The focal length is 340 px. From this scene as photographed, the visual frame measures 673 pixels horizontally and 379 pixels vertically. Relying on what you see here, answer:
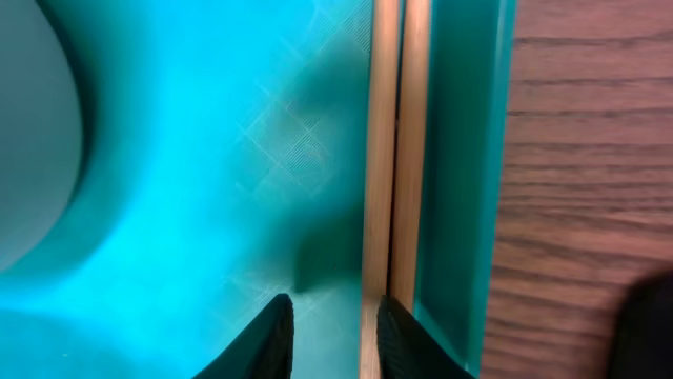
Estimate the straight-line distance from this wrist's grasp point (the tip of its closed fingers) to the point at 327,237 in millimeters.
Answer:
21

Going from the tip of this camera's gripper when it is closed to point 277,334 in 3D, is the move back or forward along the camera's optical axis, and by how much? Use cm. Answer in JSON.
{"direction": "back", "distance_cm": 2.0}

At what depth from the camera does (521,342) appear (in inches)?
4.23

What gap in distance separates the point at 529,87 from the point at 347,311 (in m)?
0.082

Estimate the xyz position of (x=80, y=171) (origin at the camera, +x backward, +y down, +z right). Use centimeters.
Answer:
(-10.0, -0.5, -7.5)

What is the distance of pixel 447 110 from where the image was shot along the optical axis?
0.276 feet

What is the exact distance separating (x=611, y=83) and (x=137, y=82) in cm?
12.8

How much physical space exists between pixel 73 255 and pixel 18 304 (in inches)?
1.24

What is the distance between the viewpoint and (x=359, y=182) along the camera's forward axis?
0.095 meters

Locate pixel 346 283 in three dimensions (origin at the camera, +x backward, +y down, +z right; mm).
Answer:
(-104, 29, 4)

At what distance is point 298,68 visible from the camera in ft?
0.294

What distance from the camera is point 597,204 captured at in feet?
0.315

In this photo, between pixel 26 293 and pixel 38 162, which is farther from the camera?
pixel 26 293

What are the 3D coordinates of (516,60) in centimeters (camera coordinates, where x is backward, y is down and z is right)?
(-8.9, -3.3, 4.8)

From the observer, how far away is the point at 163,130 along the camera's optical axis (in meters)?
0.097

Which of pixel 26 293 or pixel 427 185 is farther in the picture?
pixel 26 293

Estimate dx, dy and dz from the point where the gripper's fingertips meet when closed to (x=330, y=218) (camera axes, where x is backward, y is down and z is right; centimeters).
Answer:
(-0.4, -2.6, -0.1)

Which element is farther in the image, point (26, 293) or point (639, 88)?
point (26, 293)

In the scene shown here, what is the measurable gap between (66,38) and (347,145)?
82 mm

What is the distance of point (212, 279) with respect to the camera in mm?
108

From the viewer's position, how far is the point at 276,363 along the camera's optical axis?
7.5 centimetres

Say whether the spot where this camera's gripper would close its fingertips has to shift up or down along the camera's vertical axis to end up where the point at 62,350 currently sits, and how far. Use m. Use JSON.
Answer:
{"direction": "down", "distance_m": 0.022}

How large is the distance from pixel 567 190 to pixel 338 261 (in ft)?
0.225

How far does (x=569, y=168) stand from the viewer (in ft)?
0.310

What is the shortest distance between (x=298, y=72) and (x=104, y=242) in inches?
3.16
